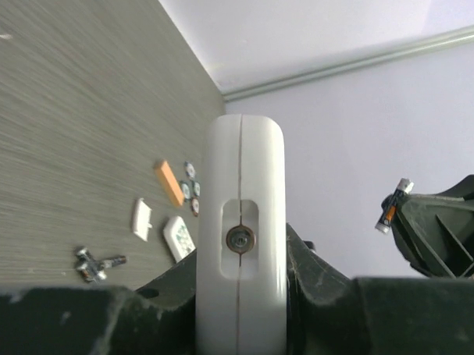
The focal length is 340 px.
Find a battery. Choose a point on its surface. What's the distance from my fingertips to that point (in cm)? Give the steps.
Where the fingertips would meet: at (252, 229), depth ≈ 14.9 cm
Battery: at (404, 189), depth ≈ 24.6 cm
Forward = object depth - fingertip depth = 24.6 - 14.9 = 9.7 cm
Right of the fingertips ≈ 10.9 cm
Down from the fingertips ≈ -1.7 cm
Distance = sqrt(forward^2 + right^2 + down^2) = sqrt(9.7^2 + 10.9^2 + (-1.7)^2) = 14.7 cm
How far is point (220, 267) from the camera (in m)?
0.065
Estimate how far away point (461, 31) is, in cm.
92.0
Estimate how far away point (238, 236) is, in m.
0.067
